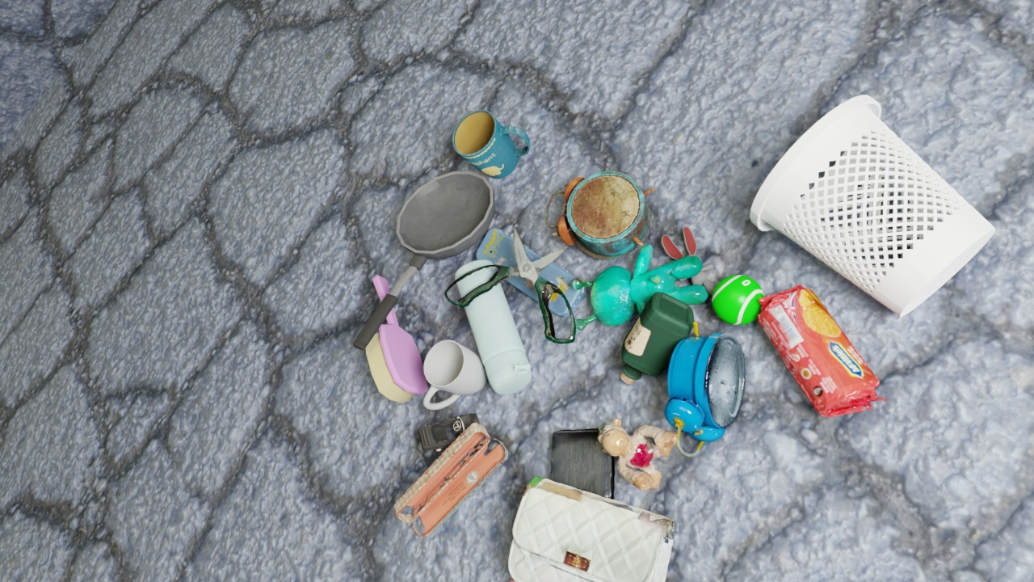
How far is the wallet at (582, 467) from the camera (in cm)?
100.1
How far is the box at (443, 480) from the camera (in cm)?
108.3
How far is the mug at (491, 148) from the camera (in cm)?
122.5
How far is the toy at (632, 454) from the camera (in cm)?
95.2
